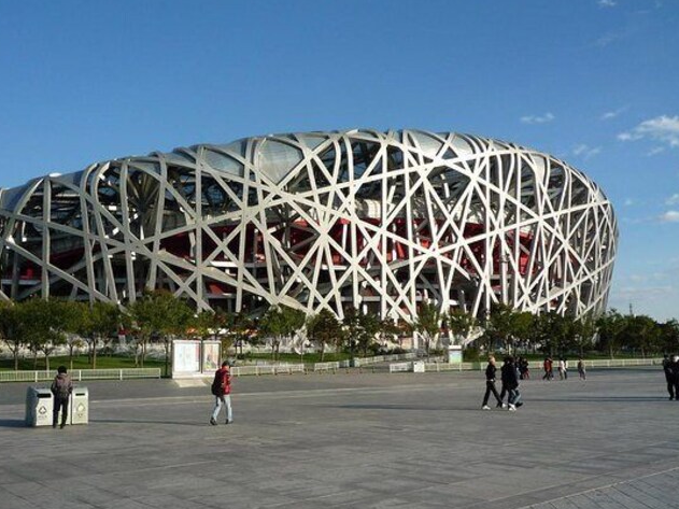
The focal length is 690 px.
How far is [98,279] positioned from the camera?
58.3 metres

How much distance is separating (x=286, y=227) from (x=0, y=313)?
28.8 meters

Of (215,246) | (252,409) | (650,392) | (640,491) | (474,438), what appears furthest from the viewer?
(215,246)

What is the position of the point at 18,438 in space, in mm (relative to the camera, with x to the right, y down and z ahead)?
(-5767, 3313, 12062)

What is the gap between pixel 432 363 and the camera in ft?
153

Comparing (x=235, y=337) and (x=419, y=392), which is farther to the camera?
(x=235, y=337)

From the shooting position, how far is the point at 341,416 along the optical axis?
16465 mm

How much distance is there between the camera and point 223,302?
214 feet

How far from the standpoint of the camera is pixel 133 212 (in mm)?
61718

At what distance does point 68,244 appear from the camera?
196 ft

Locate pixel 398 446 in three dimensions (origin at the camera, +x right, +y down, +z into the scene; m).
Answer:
(0.97, 3.15, 11.44)

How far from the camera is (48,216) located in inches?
2214

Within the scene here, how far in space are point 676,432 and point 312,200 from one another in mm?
48009

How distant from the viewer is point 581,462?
9.89m

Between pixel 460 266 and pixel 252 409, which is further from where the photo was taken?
pixel 460 266

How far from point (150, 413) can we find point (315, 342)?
145 ft

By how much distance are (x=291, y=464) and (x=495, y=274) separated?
64.4 meters

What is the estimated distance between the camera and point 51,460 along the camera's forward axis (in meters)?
9.74

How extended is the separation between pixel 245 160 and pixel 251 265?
9605 millimetres

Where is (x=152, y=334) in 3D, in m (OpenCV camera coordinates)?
(-13.84, 5.89, 50.23)

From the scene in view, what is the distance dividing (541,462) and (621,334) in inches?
2619

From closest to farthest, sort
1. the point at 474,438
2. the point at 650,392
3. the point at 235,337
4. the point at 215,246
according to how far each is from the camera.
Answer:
the point at 474,438 < the point at 650,392 < the point at 235,337 < the point at 215,246

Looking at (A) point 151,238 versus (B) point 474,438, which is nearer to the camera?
(B) point 474,438
